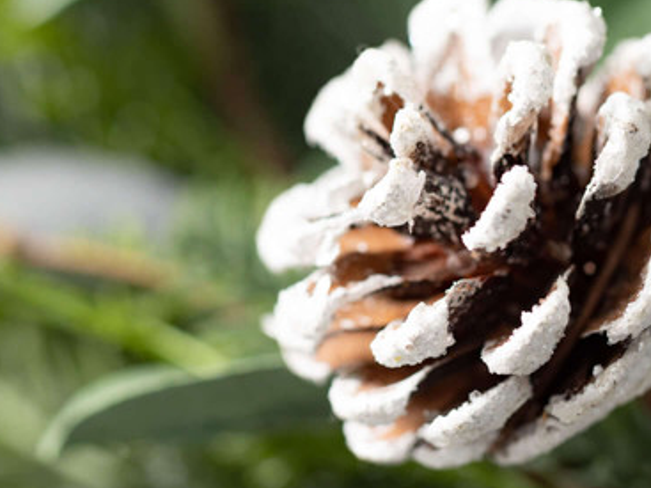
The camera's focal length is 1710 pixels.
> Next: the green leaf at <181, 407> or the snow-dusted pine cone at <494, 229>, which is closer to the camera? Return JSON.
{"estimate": "snow-dusted pine cone"}
